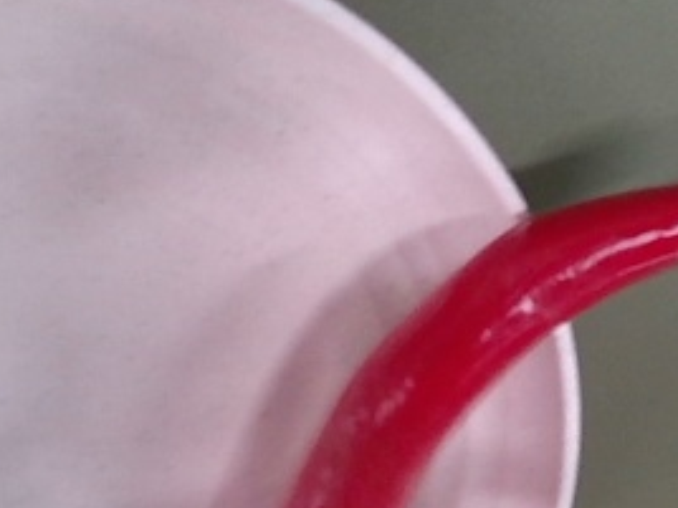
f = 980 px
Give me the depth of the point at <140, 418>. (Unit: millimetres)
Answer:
Approximately 174 mm.
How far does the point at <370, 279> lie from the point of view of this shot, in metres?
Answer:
Approximately 0.17 m.
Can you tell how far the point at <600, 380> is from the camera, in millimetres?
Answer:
Approximately 210 mm.
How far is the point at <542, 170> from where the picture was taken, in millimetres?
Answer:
Approximately 190 mm.
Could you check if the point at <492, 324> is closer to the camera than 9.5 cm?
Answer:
No.
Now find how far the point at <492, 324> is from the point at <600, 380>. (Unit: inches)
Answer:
Approximately 2 in.
